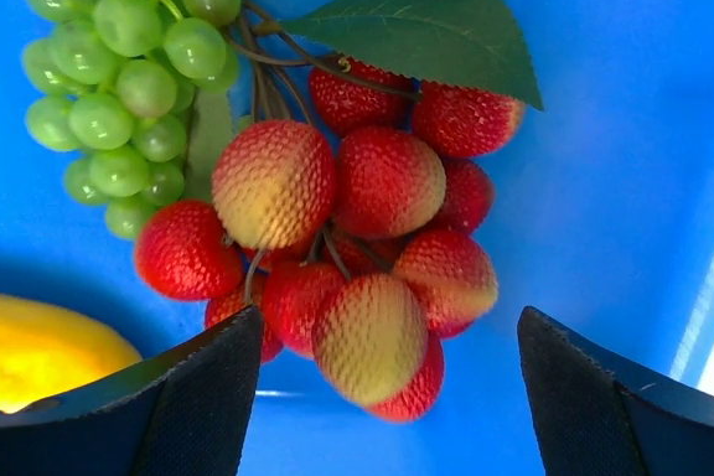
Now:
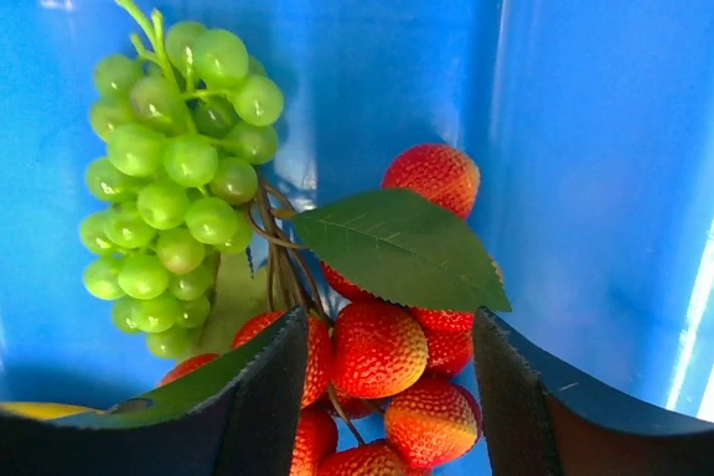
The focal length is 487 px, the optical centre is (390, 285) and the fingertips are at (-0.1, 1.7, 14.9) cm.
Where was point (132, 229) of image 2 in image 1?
[87, 57]
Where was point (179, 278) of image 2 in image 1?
[146, 130]
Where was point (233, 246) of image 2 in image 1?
[218, 83]
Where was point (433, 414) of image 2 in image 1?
[446, 279]
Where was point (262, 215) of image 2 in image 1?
[242, 33]
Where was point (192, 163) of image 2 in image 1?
out of view
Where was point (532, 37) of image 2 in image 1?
out of view
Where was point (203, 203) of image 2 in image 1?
[184, 26]
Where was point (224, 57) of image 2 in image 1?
out of view
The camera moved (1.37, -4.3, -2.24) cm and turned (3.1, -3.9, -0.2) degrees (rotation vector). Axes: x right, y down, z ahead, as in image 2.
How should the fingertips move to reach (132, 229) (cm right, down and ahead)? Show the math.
In image 1: (87, 57)
Lens distortion: small
Without the rotation = (87, 57) rotated by (-3.1, 3.9, 0.2) degrees = (138, 95)
Disparity in y = 95 - 229 = -134 px
Pixels from centre = 95 - 285 = -190 px
Depth = (focal length × move down - pixels from centre × move ahead) / disparity = (487 × (-4.3) - (-190) × (-2.24)) / (-134) = (-2094.1 - 425.6) / (-134) = -2519.7 / (-134) = 18.8 cm
Right of the camera = (x - centre x) × depth / focal length = (132 - 390) × 18.8 / 487 = -10.0 cm
Down from the camera = (y - centre y) × depth / focal length = (229 - 285) × 18.8 / 487 = -2.2 cm
Offset = (right, down, depth) - fingertips = (-10.0, -2.2, 18.8) - (-0.1, 1.7, 14.9) = (-9.9, -3.9, 3.9) cm
Between the fingers? no
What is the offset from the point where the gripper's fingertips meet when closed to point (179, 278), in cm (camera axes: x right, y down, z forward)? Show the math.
In image 1: (146, 130)
Lens distortion: small
Without the rotation = (146, 130) rotated by (-3.1, 3.9, 0.2) degrees = (190, 162)
Disparity in y = 162 - 278 = -116 px
Pixels from centre = 162 - 285 = -123 px
Depth = (focal length × move down - pixels from centre × move ahead) / disparity = (487 × (-4.3) - (-123) × (-2.24)) / (-116) = (-2094.1 - 275.52) / (-116) = -2369.62 / (-116) = 20.4 cm
Right of the camera = (x - centre x) × depth / focal length = (179 - 390) × 20.4 / 487 = -8.8 cm
Down from the camera = (y - centre y) × depth / focal length = (278 - 285) × 20.4 / 487 = -0.3 cm
Offset = (right, down, depth) - fingertips = (-8.8, -0.3, 20.4) - (-0.1, 1.7, 14.9) = (-8.7, -2.0, 5.5) cm
Between the fingers? no
